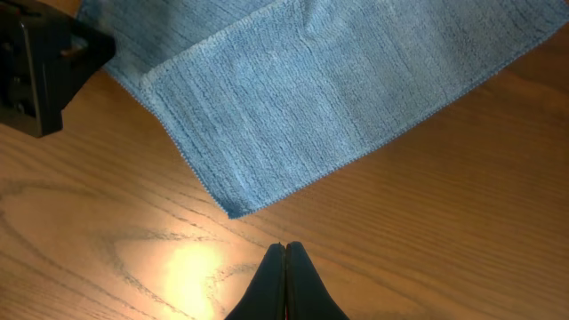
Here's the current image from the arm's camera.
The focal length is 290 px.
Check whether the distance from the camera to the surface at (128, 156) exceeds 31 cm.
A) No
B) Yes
A) No
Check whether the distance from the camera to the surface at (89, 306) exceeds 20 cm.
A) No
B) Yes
B) Yes
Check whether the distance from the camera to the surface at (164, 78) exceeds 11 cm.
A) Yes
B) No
A) Yes
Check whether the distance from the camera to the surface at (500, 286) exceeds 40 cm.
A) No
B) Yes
A) No
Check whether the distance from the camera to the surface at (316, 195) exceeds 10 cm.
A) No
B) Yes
B) Yes
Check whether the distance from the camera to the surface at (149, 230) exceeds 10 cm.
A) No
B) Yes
B) Yes
